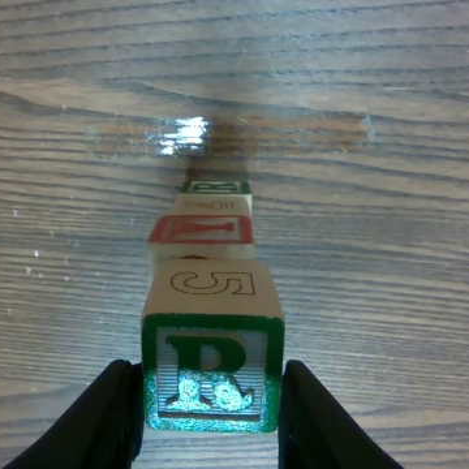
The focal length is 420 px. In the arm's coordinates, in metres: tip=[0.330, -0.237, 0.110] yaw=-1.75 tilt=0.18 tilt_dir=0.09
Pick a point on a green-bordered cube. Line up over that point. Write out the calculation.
Green-bordered cube: pixel (214, 319)
Where the gripper would land: (193, 385)
Gap right in the picture ≈ 0.005 m
Gap up in the picture ≈ 0.018 m
Picture right, in the arm's axes = (cos(yaw), sin(yaw)) = (cos(-1.75), sin(-1.75)) = (-0.178, -0.984)
Picture up, in the arm's axes = (-sin(yaw), cos(yaw)) = (0.984, -0.178)
Move = gap right × picture right + gap up × picture up = 0.005 × (-0.178, -0.984) + 0.018 × (0.984, -0.178) = (0.017, -0.008) m
Target = tip + move = (0.330, -0.237) + (0.017, -0.008) = (0.347, -0.245) m
Length of the move = √(0.017² + (-0.008)²) = 0.019 m
Lined up to begin with (within 0.02 m)? 0.019 < 0.02, so yes
